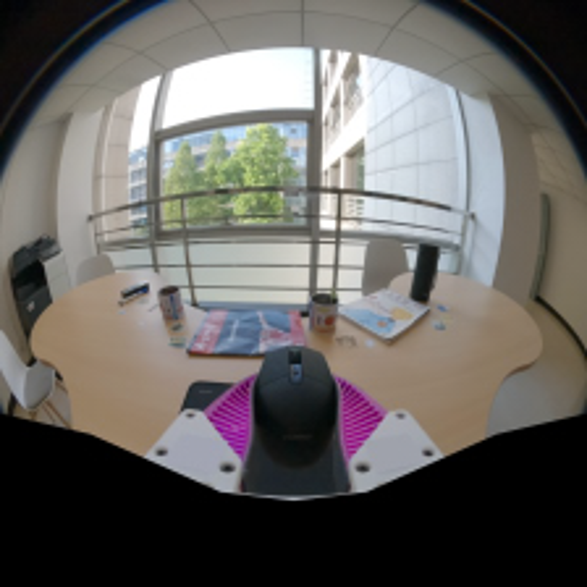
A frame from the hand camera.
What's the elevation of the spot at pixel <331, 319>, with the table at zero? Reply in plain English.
It's 4.0 cm up.

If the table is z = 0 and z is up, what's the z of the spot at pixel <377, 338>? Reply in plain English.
Its height is 0.0 cm.

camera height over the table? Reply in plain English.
The camera is at 33.4 cm.

